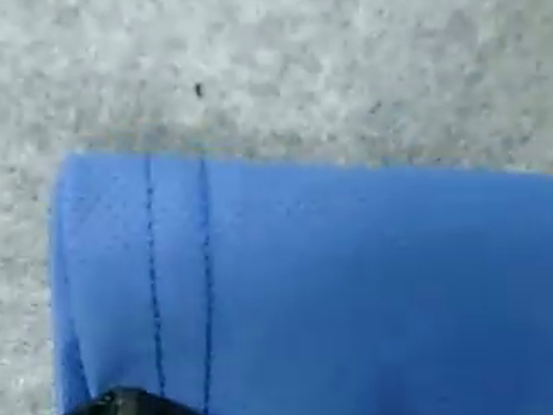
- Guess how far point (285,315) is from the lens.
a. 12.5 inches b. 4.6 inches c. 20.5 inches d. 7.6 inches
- b
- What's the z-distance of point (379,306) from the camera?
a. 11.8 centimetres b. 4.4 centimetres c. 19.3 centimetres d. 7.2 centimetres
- a
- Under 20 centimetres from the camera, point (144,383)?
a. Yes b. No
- a
